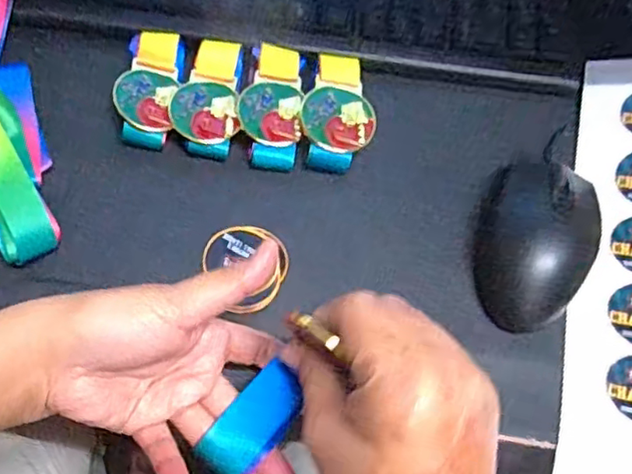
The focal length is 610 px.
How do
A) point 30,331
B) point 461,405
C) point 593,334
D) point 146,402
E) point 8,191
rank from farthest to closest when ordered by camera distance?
point 593,334
point 8,191
point 146,402
point 30,331
point 461,405

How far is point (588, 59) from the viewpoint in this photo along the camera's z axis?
19.30 inches

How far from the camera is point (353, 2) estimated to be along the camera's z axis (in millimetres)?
473

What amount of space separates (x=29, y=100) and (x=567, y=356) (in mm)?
370

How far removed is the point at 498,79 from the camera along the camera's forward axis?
47.7 cm

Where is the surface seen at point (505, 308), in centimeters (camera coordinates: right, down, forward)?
(10.8, 4.5, 38.9)

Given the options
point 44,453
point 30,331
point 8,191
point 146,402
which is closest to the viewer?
point 30,331

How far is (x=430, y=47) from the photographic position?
472mm

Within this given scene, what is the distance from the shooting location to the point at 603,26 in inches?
19.83

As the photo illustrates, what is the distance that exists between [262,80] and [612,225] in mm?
240

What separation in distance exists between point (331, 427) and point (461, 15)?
33.6 centimetres

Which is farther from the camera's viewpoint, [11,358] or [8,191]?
[8,191]

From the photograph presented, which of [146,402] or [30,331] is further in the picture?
[146,402]

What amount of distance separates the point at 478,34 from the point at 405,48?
0.172 feet

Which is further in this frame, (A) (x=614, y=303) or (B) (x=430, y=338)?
(A) (x=614, y=303)

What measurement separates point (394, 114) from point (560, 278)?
0.504 feet

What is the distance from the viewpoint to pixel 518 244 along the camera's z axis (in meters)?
0.395

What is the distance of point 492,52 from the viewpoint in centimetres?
48.0

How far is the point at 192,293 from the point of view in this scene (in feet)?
0.896

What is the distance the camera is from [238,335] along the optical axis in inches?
12.48

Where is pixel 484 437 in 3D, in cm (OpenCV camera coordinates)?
(6.3, 7.8, 24.4)

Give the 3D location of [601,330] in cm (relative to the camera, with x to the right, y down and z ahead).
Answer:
(16.3, 5.8, 39.4)
